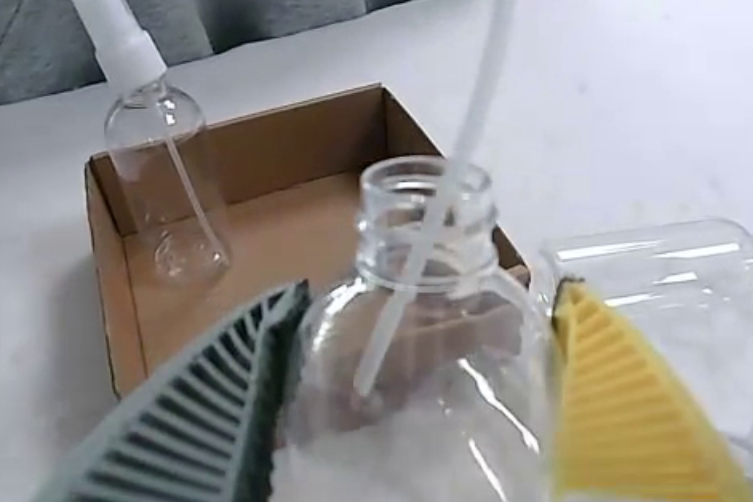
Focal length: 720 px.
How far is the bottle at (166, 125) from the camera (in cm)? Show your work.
True size ≈ 4.6 cm
Opposite edges: (105, 141), (201, 116)
Size in pixels = √((201 - 105)² + (141 - 116)²) = 99 px
Distance = focal length × true size / size in pixels = 720 × 4.6 / 99 = 33.5 cm
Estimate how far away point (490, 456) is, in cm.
10.4
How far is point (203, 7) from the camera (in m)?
0.576
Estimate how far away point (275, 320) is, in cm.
11.3
